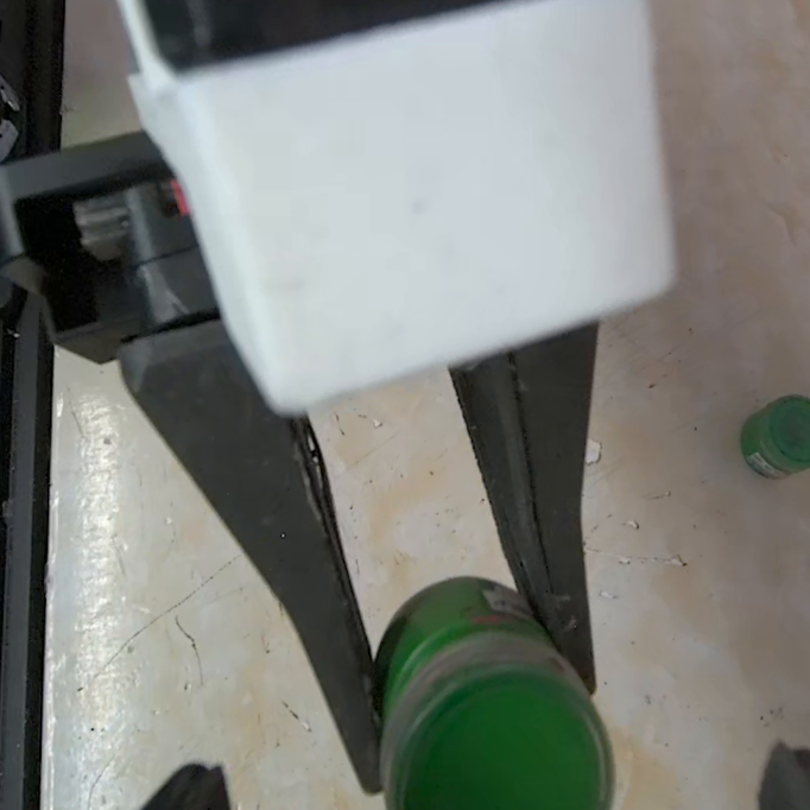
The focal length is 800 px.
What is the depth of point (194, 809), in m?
0.083
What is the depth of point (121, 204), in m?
0.117
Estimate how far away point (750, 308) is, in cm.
44.0
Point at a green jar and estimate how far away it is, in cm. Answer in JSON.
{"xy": [499, 752], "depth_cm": 11.6}
